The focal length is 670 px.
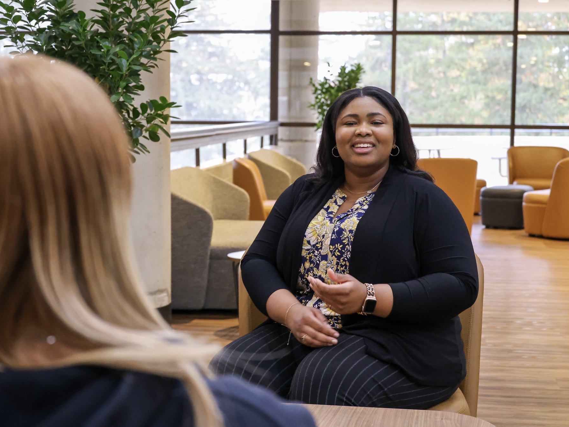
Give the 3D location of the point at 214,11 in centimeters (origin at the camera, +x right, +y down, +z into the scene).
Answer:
(-108, -314, 1036)

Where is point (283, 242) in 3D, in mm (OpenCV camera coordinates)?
(-4, 90, 2029)

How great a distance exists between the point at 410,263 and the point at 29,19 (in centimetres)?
179

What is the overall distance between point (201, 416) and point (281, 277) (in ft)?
4.97

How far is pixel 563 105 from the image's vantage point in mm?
9923

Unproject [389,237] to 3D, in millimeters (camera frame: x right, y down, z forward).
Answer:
(297, 67, 1883)

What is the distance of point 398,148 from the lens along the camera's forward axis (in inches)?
85.4

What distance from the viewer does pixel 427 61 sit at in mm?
10184

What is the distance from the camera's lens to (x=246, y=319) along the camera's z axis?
2.11 meters

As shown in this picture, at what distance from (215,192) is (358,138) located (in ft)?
9.92

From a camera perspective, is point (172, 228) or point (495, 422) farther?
point (172, 228)

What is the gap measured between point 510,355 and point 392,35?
740cm

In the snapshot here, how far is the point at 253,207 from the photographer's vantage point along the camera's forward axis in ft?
19.0

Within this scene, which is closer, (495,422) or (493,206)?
(495,422)

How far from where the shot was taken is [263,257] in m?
2.09

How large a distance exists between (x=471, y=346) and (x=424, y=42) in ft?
29.2

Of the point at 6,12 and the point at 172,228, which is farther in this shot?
the point at 172,228

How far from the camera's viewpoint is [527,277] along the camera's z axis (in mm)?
5641

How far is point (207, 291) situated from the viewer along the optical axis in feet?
14.1

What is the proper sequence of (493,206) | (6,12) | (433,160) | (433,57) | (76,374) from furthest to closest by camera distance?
(433,57) → (493,206) → (433,160) → (6,12) → (76,374)

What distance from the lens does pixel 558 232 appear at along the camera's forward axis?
749 cm

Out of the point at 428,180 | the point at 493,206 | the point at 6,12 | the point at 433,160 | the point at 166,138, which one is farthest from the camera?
the point at 493,206

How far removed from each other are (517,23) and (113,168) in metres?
10.4
